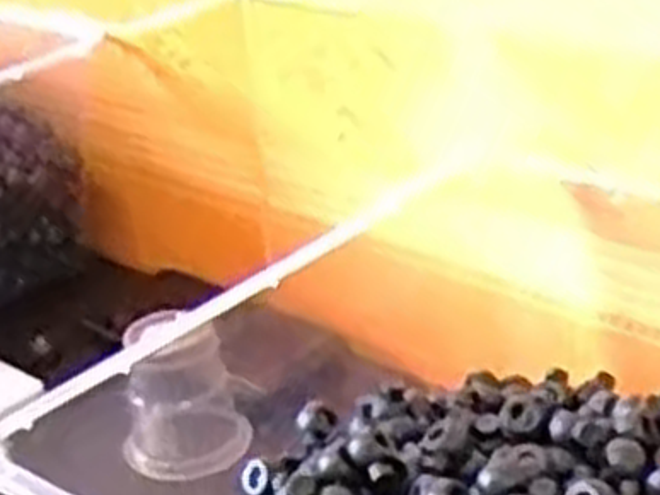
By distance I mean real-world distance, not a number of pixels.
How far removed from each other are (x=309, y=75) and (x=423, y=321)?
0.504 feet

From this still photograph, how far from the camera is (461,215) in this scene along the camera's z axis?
76.6 centimetres

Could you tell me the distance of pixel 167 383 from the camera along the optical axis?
65.6 cm

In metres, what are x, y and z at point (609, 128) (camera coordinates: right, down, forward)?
(0.121, -0.051, 0.602)

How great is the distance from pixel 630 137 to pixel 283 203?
236 millimetres

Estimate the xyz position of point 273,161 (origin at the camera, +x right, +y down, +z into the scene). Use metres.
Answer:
(-0.032, -0.048, 0.773)

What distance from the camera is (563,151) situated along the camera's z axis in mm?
612

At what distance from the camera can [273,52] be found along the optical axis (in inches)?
28.57

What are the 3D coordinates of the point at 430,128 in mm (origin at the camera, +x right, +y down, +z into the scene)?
(50, -59, 692)

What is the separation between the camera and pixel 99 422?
67.4 centimetres

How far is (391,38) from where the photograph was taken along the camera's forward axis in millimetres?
673

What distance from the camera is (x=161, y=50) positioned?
2.670ft

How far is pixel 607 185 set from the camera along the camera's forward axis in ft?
1.919

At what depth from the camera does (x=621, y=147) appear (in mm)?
601
